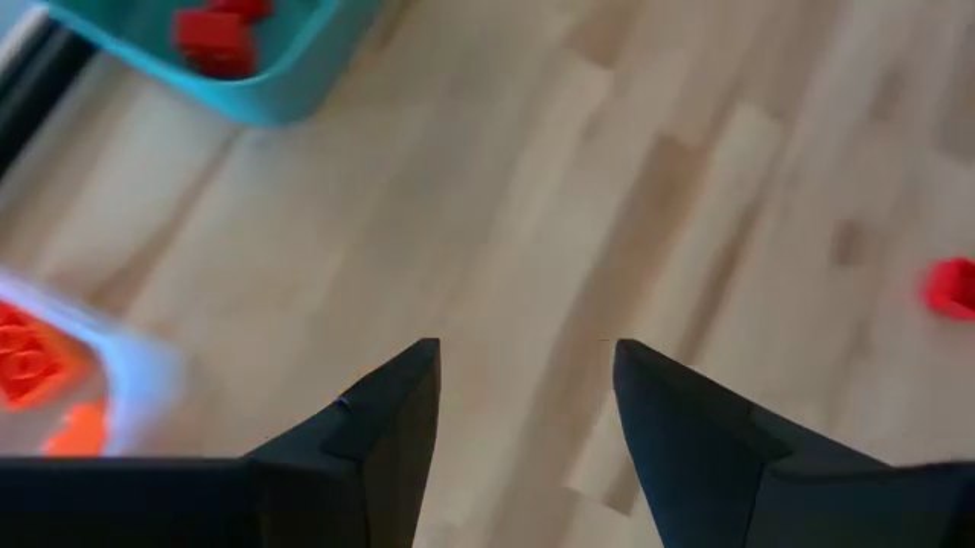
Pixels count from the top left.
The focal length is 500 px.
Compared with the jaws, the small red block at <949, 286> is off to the right.
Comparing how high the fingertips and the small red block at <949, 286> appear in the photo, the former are lower.
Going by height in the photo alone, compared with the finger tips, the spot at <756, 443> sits lower.
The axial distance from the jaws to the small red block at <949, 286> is 19.6 centimetres.
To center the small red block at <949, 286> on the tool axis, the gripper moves 28.2 centimetres right and 5.6 centimetres down.
